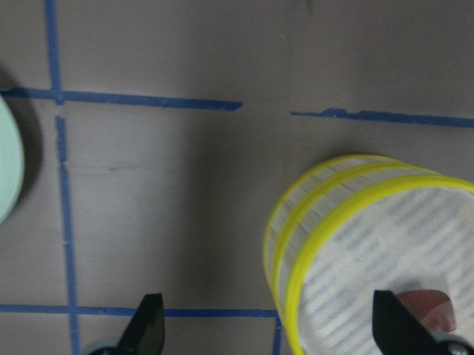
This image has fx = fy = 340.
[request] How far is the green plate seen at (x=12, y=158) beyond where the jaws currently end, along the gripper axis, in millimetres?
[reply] Approx. 231 mm
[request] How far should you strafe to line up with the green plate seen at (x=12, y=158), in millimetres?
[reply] Left 270 mm
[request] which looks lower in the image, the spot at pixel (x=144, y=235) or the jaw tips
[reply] The jaw tips
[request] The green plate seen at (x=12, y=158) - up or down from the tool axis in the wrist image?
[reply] Up
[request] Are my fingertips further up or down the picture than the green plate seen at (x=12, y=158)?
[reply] Down
